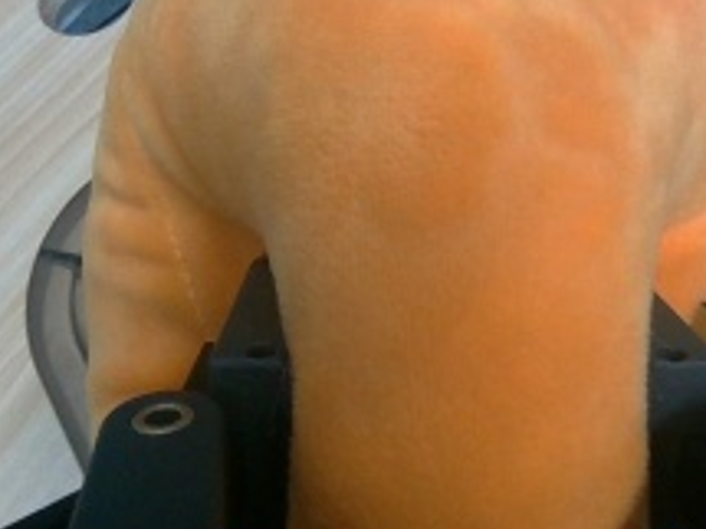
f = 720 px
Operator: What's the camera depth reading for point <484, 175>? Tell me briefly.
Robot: About 7.0 cm from the camera.
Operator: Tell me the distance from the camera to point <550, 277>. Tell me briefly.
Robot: 7.0 cm.
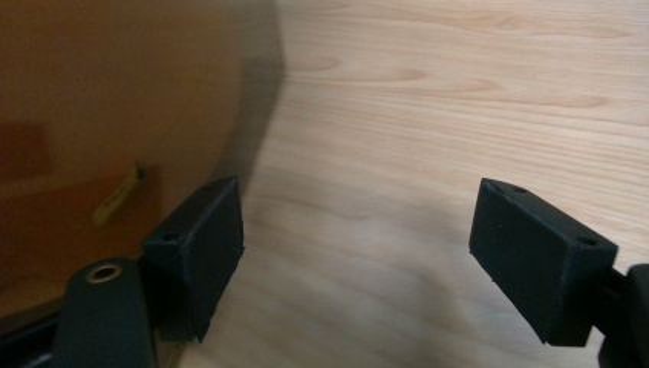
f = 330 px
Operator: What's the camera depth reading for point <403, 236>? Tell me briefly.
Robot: About 12.9 cm from the camera.
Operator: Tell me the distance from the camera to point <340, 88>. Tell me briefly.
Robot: 18.3 cm.
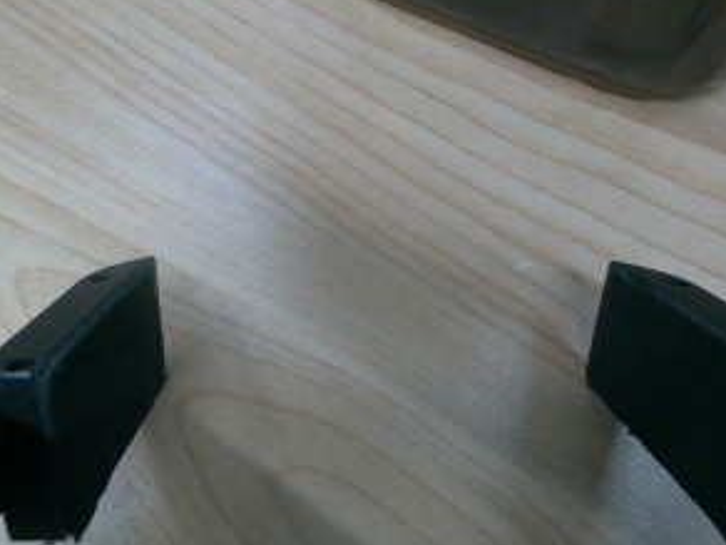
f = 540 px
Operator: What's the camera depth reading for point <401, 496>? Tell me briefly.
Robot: About 9.2 cm from the camera.
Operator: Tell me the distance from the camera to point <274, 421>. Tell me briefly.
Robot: 9.6 cm.
